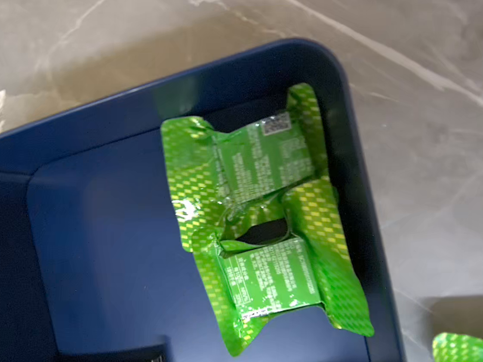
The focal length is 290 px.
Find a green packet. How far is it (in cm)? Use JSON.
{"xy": [249, 177], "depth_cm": 14.7}
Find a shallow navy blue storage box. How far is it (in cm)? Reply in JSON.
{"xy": [74, 276], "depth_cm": 18.6}
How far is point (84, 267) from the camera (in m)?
0.18
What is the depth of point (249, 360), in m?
0.17
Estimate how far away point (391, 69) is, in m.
0.15
